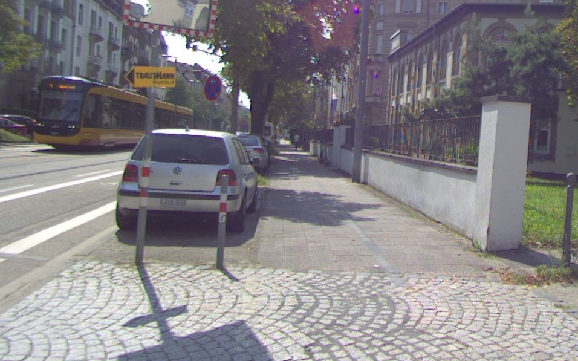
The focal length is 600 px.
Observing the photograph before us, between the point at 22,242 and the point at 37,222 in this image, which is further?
the point at 37,222

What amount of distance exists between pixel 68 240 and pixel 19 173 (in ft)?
28.9

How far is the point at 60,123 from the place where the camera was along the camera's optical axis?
3024 centimetres

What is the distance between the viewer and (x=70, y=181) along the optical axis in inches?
569

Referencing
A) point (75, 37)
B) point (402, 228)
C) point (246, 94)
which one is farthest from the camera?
point (75, 37)

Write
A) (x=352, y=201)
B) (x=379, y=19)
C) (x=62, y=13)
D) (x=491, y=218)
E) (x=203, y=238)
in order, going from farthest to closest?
(x=62, y=13), (x=379, y=19), (x=352, y=201), (x=203, y=238), (x=491, y=218)

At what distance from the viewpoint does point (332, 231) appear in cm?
821

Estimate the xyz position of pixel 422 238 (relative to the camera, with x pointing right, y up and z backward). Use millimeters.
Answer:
(1776, -749, -7762)

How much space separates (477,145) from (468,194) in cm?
78

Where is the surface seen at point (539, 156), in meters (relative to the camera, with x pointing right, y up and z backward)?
(10.92, 0.93, -24.66)

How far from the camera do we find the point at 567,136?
2391cm

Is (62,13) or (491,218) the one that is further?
(62,13)

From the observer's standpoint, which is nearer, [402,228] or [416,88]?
[402,228]

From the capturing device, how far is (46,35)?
65.1 m

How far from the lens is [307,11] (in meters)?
29.7

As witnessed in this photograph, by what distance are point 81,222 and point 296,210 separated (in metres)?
3.29

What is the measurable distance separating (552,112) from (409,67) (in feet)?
56.4

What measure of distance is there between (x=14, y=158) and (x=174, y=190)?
13852mm

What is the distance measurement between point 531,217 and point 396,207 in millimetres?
3027

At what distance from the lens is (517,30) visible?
21244mm

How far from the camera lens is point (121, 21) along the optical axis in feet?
19.7

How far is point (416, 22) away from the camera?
5554cm

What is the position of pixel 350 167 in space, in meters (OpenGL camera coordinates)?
(1.96, 0.37, -18.68)
